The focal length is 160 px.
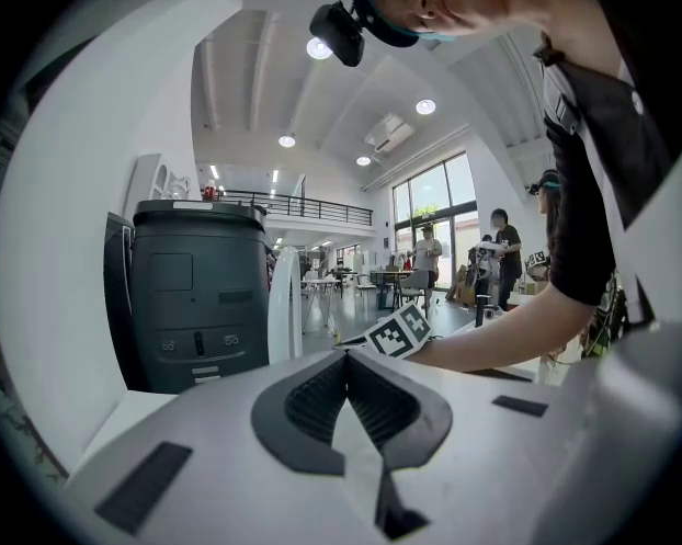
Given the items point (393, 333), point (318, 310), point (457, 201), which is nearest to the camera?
point (393, 333)

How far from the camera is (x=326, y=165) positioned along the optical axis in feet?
18.095

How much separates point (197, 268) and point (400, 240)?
625.6 cm

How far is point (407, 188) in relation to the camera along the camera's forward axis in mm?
5497

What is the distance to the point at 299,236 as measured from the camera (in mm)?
5980

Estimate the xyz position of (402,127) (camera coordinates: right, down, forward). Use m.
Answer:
(1.847, -4.347, 3.813)

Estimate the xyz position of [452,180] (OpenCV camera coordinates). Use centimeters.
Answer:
(337.4, -279.5, 405.3)

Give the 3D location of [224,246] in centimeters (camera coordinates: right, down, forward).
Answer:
(-41.2, -9.2, 51.2)

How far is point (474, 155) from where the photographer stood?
3.093m

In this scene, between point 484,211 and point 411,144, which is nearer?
point 484,211

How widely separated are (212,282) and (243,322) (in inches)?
7.35

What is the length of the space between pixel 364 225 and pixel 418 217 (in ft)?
6.957

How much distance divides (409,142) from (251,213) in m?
6.127

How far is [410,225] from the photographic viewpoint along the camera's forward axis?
5511 mm

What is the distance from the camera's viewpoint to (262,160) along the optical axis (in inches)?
181.80

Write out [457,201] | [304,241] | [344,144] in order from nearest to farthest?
1. [457,201]
2. [344,144]
3. [304,241]

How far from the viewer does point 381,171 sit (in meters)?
5.615

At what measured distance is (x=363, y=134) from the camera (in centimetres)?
440.9

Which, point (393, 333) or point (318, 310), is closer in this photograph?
point (393, 333)

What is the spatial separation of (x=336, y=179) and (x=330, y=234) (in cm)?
218.3

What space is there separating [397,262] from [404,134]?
4292mm

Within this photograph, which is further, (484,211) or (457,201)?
(457,201)

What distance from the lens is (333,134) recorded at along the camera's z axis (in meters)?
4.452
